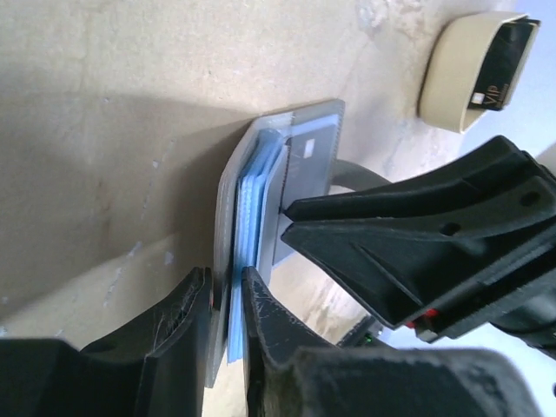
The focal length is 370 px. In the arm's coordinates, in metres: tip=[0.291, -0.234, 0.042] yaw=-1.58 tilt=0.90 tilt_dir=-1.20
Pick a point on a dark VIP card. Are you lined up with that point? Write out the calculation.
Dark VIP card: at (501, 61)
Where the gripper would land if it went straight down: (224, 274)
Gap right in the image ≈ 0.411 m
Gap up in the image ≈ 0.038 m
Image right, in the arm's axes = (cos(yaw), sin(yaw)) = (cos(-1.58), sin(-1.58)) = (-0.009, -1.000)
Image up, in the arm's axes = (-sin(yaw), cos(yaw)) = (1.000, -0.009)
Move = gap right × image right + gap up × image up = 0.411 × (-0.009, -1.000) + 0.038 × (1.000, -0.009) = (0.034, -0.411) m
Target = tip + move = (0.291, -0.234) + (0.034, -0.411) = (0.325, -0.645) m
Distance to move = √(0.034² + (-0.411)²) = 0.412 m
Lined up (within 0.02 m)? 0.412 ≥ 0.02, so no
